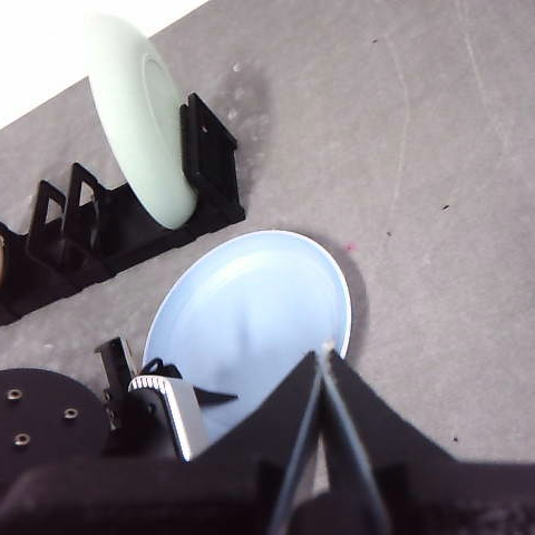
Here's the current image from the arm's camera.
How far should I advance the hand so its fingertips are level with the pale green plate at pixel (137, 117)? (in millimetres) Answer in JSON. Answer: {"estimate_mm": 294}
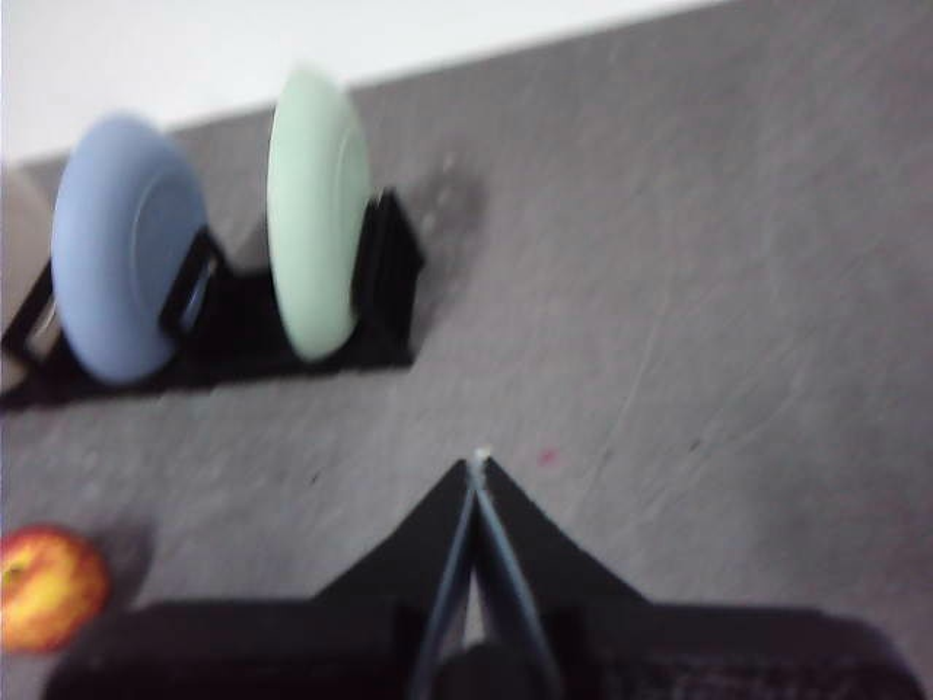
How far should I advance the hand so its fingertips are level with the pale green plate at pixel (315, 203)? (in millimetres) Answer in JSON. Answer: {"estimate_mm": 255}
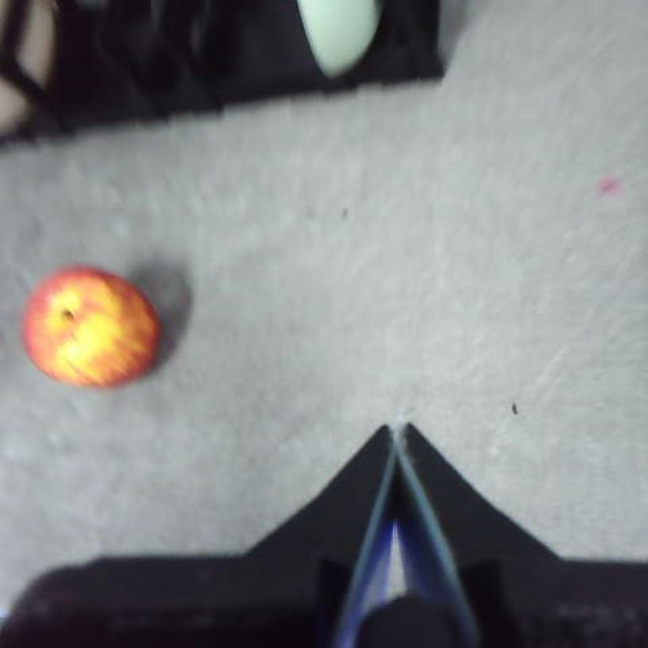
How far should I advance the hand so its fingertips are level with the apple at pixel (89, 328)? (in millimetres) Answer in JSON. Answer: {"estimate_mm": 216}
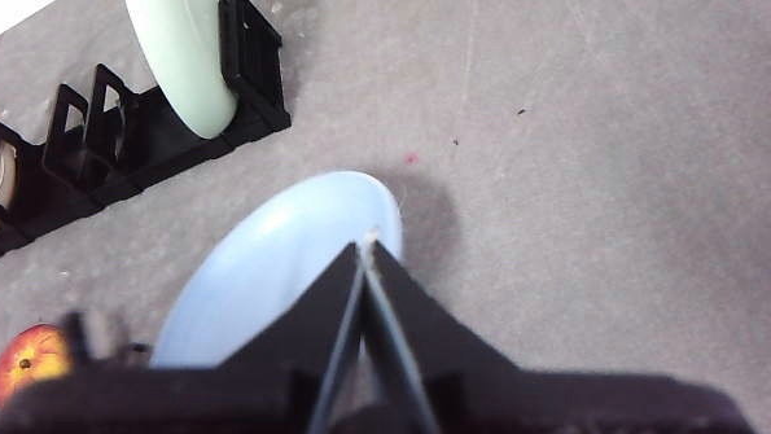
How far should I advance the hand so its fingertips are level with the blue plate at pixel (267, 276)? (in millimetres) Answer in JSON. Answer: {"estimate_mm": 228}
